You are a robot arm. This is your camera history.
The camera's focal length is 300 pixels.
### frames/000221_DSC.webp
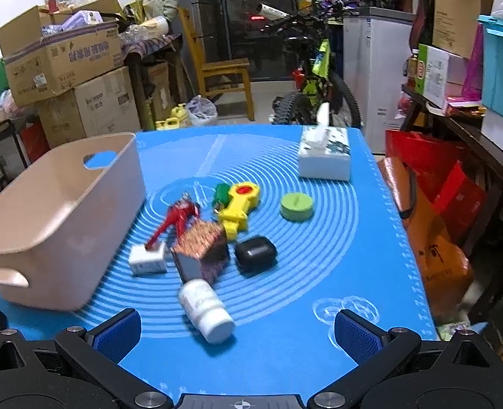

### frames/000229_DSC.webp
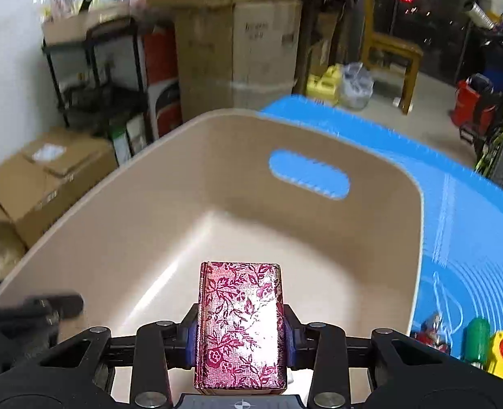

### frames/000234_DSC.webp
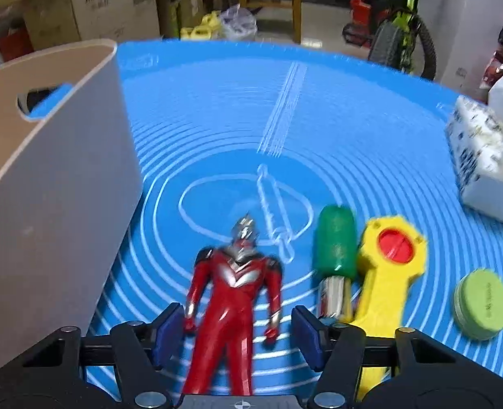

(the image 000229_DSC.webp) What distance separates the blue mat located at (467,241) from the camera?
33.0cm
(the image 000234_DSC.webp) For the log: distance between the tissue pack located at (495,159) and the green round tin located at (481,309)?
12.8cm
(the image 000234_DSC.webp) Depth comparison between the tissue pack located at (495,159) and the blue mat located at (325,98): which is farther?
the blue mat
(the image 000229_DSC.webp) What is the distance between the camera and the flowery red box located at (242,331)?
10.9cm
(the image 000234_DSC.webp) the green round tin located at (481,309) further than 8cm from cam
yes
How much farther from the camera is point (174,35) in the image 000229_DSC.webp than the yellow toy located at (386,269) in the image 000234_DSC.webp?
73.2cm
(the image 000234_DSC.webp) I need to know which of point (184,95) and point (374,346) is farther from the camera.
point (184,95)
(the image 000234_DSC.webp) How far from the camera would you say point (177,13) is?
115.0cm
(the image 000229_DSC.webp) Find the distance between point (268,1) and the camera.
79.6cm
